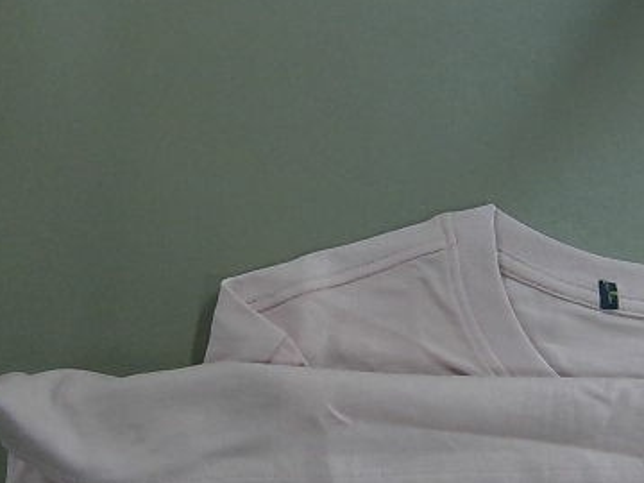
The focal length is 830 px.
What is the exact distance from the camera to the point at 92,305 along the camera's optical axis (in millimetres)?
302

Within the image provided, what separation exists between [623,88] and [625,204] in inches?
2.33

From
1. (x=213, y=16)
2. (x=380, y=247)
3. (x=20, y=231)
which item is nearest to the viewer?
(x=20, y=231)

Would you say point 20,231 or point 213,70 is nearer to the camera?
point 20,231

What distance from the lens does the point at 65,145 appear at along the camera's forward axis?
1.059 feet

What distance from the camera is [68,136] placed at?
12.77 inches

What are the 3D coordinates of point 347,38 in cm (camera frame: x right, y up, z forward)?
(1.1, 8.7, 36.3)

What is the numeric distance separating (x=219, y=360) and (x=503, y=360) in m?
0.109

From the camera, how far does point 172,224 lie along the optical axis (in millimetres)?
318

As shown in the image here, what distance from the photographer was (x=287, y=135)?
34.0 cm

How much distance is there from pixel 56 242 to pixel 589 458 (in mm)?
213

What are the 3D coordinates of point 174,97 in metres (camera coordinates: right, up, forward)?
(-0.059, 0.057, 0.338)

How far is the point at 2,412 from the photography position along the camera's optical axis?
0.281 m

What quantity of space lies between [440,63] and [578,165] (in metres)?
0.074

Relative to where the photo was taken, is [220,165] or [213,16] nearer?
[220,165]

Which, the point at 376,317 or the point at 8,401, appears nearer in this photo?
the point at 8,401

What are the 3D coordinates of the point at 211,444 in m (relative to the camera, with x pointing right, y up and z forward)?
(-0.038, -0.069, 0.283)

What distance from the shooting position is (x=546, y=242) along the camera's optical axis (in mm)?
340

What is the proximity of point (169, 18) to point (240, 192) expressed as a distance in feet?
0.272

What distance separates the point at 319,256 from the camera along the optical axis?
1.054ft

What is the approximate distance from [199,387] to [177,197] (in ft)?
0.247

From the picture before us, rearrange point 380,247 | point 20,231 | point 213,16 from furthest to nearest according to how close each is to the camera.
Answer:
1. point 213,16
2. point 380,247
3. point 20,231

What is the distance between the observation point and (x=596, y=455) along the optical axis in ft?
1.008
